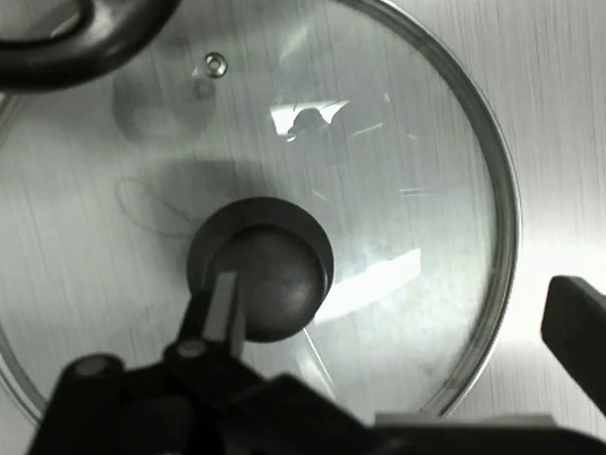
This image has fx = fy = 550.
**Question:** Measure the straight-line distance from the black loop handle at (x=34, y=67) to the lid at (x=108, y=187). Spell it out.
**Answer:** Twelve centimetres

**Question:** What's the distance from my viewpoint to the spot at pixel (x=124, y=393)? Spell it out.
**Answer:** Ten centimetres

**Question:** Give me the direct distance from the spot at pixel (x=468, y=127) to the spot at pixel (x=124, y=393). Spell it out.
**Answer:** Twenty-one centimetres

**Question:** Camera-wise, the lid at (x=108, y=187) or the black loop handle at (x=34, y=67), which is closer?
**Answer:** The black loop handle

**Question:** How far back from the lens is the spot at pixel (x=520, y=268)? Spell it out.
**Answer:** Twenty-seven centimetres

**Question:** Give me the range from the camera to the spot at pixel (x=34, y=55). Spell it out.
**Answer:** Twelve centimetres

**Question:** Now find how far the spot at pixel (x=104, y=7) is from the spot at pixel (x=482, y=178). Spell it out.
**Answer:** Nineteen centimetres

